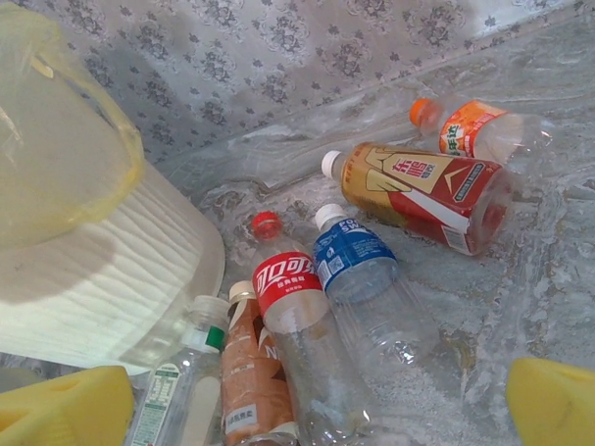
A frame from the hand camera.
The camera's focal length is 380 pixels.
lateral correction for the green-and-white label:
133 mm to the left
Wrist camera up/down from the tool axis toward the green-and-white label:
down
the green-and-white label forward distance from tips along the approach axis:
174 mm
